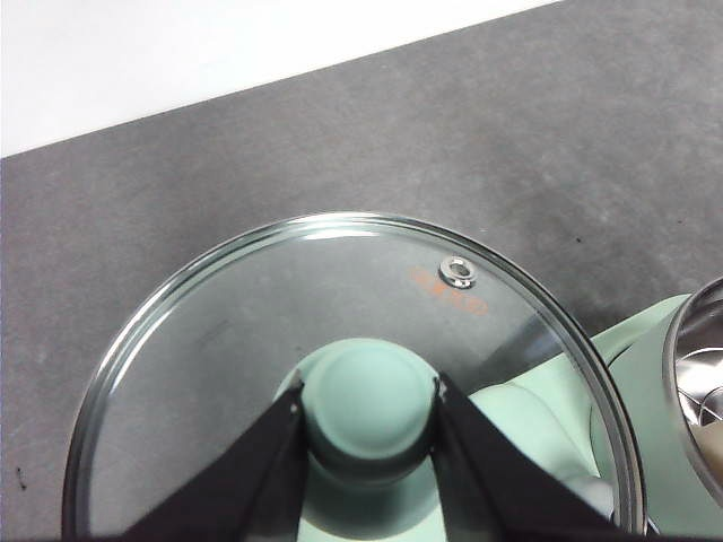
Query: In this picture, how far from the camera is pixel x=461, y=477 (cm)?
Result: around 9.1 centimetres
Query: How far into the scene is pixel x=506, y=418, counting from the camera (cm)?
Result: around 24.6 centimetres
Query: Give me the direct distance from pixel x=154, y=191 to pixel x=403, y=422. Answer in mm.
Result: around 402 millimetres
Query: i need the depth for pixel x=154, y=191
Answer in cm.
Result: around 44.2 centimetres
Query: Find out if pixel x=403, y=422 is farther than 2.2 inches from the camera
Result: yep
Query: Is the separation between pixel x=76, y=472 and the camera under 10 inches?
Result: yep
